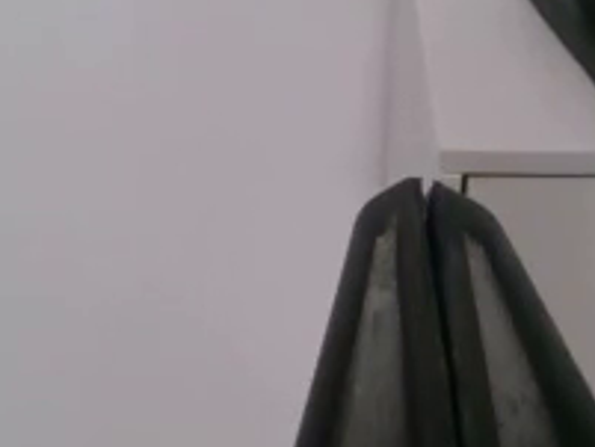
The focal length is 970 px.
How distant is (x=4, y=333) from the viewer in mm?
716

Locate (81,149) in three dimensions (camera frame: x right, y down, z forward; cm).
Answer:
(-13.8, -4.7, 62.4)

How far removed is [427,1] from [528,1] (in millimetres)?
42

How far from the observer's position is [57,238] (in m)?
0.664

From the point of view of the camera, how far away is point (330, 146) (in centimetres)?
61.7

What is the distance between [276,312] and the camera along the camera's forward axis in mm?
700

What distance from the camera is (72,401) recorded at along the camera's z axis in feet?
2.487

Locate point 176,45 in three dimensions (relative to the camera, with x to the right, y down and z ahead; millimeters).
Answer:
(-73, -106, 583)

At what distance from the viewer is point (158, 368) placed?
0.737 metres

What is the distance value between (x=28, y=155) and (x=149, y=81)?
98 millimetres

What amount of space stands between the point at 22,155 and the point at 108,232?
77mm

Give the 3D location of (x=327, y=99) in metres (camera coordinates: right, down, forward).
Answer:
(0.018, -0.077, 0.598)

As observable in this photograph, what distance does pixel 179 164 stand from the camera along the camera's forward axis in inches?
24.73

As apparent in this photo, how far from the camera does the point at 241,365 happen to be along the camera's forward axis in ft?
2.406

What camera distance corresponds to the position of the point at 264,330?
0.710 metres
